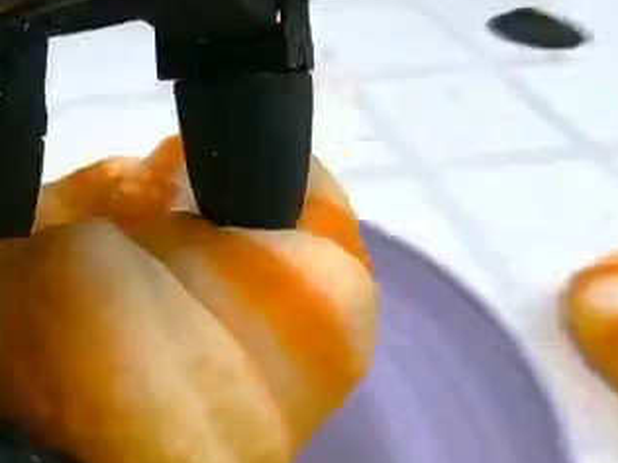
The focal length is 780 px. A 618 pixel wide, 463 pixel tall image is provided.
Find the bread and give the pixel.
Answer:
[148,344]

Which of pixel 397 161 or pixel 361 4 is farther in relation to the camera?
pixel 361 4

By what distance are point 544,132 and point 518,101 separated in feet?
0.104

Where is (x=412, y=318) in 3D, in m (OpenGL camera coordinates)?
(0.033, -0.028, -0.262)

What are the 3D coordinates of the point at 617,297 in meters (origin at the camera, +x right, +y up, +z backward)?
(0.096, -0.020, -0.263)

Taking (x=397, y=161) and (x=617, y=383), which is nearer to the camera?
(x=617, y=383)

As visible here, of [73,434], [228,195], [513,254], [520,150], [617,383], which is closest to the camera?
[73,434]

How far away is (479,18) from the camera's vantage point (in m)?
0.514

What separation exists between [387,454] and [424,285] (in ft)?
0.192

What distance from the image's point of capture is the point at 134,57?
1.407 feet

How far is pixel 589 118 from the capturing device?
1.363 ft

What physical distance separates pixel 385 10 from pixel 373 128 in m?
0.160

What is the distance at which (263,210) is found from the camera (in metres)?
0.134

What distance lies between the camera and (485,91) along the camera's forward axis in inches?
16.99

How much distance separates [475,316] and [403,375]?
1.13 inches

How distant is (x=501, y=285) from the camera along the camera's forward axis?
0.988 ft

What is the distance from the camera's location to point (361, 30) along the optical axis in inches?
19.12

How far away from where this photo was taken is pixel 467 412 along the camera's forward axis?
23.6cm
